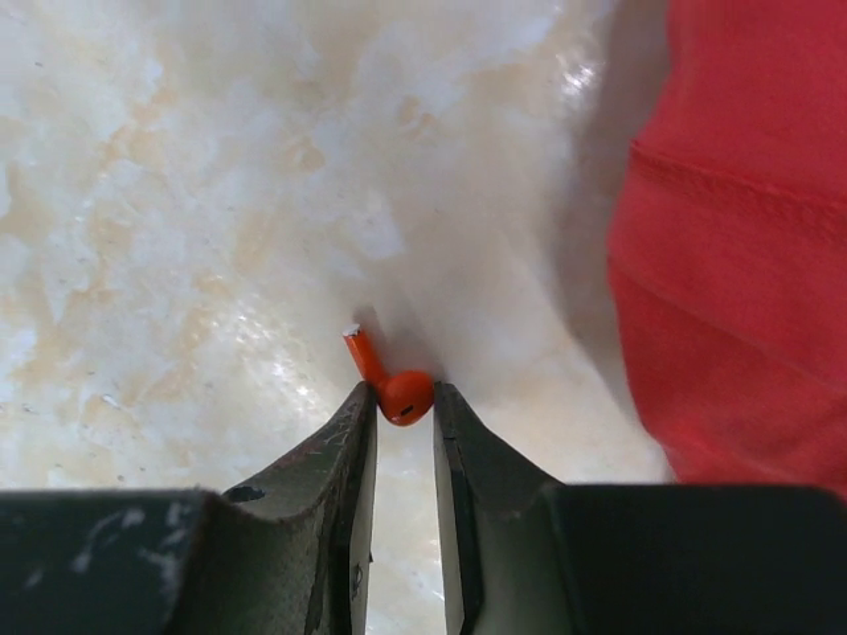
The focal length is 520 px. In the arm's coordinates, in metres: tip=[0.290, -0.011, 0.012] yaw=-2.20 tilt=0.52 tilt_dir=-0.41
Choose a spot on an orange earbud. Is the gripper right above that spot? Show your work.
Orange earbud: at (406, 393)
Where the gripper would land: (410, 392)
Error right in the image ≈ 0.000 m
Error up in the image ≈ 0.001 m
Image right, in the arm's axes = (cos(yaw), sin(yaw)) = (cos(-2.20), sin(-2.20)) = (-0.589, -0.808)
Image up, in the arm's axes = (-sin(yaw), cos(yaw)) = (0.808, -0.589)
Move = error right × image right + error up × image up = 0.000 × (-0.589, -0.808) + 0.001 × (0.808, -0.589) = (0.001, -0.001) m
New position = tip + move = (0.290, -0.011) + (0.001, -0.001) = (0.291, -0.012) m
Distance to move = √(0.001² + (-0.001)²) = 0.001 m
Lined up (within 0.02 m)? 0.001 < 0.02, so yes
